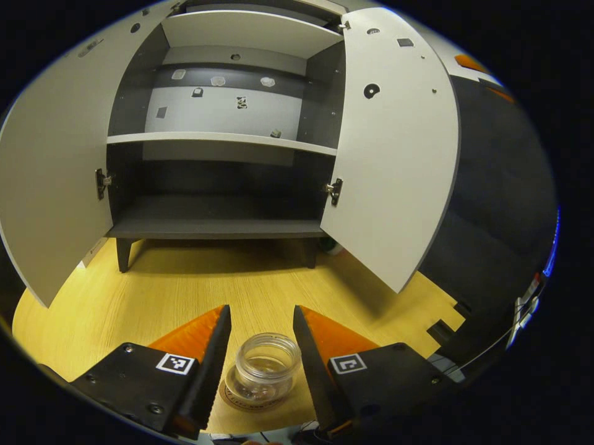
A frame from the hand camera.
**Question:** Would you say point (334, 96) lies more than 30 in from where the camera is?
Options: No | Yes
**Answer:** No

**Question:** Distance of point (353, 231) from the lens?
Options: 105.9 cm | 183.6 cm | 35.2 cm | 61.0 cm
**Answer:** 35.2 cm

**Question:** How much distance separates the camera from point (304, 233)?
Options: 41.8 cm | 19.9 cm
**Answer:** 41.8 cm

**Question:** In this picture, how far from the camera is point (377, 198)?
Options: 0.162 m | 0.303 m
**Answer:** 0.303 m

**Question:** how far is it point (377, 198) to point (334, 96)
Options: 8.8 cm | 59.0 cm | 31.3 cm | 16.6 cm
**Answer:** 31.3 cm

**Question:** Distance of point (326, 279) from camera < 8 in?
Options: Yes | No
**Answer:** No

